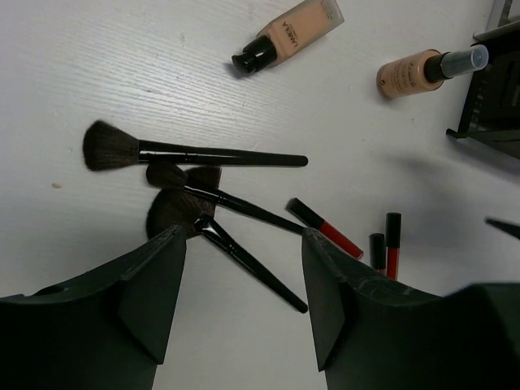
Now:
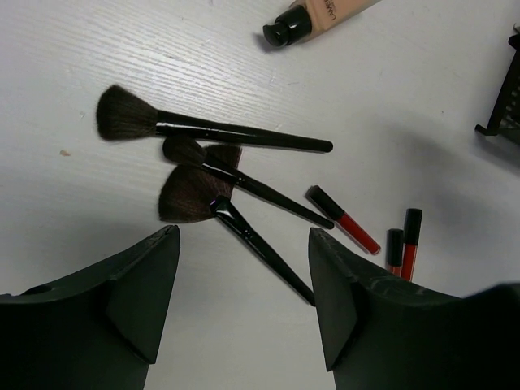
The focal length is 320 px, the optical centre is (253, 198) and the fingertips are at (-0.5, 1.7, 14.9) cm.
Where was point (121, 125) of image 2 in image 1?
[106, 157]
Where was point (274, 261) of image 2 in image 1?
[260, 272]
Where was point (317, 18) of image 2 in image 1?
[280, 46]
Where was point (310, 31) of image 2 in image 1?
[276, 58]
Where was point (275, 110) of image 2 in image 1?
[250, 131]
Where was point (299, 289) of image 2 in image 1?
[287, 298]
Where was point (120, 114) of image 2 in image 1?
[105, 147]
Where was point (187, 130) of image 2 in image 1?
[168, 156]
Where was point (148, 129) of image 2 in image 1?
[131, 158]
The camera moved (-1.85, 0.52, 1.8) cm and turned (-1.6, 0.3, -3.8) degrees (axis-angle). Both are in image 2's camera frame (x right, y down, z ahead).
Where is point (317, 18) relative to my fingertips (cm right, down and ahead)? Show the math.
Match in image 1: (280, 46)
Lens distortion: small
With the camera's turn undone = (280, 46) rotated by (1.6, -0.3, 3.8) degrees = (289, 37)
Parallax in x = 289 - 317 = -28 px
Pixels from centre = 289 - 253 = 36 px
Depth = (focal length * move right - pixels from centre * move ahead) / parallax = (320 * (-1.85) - 36 * 1.8) / (-28) = (-592 - 64.8) / (-28) = -656.8 / (-28) = 23.5 cm
Right of the camera = (x - centre x) * depth / focal length = (317 - 253) * 23.5 / 320 = 4.7 cm
Down from the camera = (y - centre y) * depth / focal length = (18 - 198) * 23.5 / 320 = -13.2 cm
From the fingertips = (right, down, depth) - fingertips = (4.7, -13.2, 23.5) - (-0.5, 1.7, 14.9) = (5.2, -14.9, 8.6) cm
Between the fingers? no
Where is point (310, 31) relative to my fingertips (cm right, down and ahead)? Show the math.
Match in image 1: (276, 58)
Lens distortion: small
With the camera's turn undone = (276, 58) rotated by (1.6, -0.3, 3.8) degrees = (284, 49)
Parallax in x = 284 - 310 = -26 px
Pixels from centre = 284 - 253 = 31 px
Depth = (focal length * move right - pixels from centre * move ahead) / parallax = (320 * (-1.85) - 31 * 1.8) / (-26) = (-592 - 55.8) / (-26) = -647.8 / (-26) = 24.9 cm
Right of the camera = (x - centre x) * depth / focal length = (310 - 253) * 24.9 / 320 = 4.4 cm
Down from the camera = (y - centre y) * depth / focal length = (31 - 198) * 24.9 / 320 = -13.0 cm
From the fingertips = (right, down, depth) - fingertips = (4.4, -13.0, 24.9) - (-0.5, 1.7, 14.9) = (4.9, -14.7, 10.0) cm
Between the fingers? no
